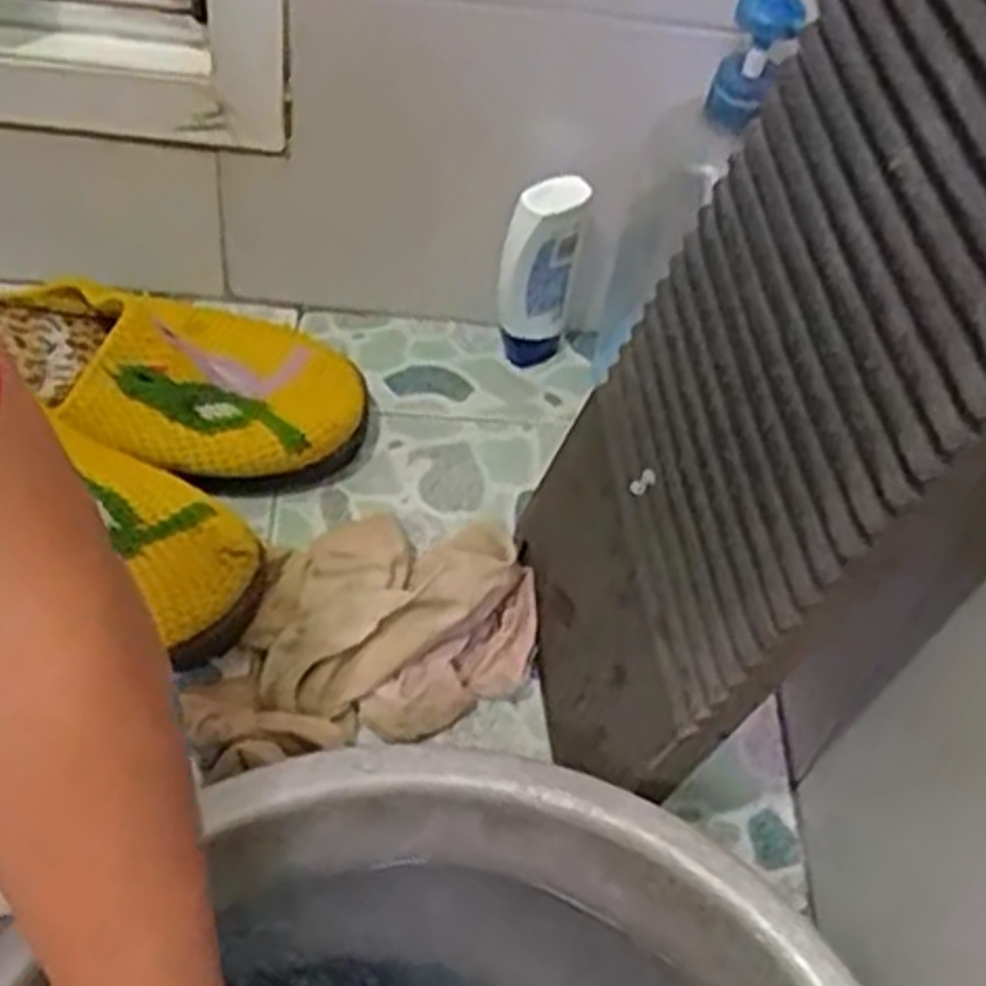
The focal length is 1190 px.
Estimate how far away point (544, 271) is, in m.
0.699
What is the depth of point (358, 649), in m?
0.559
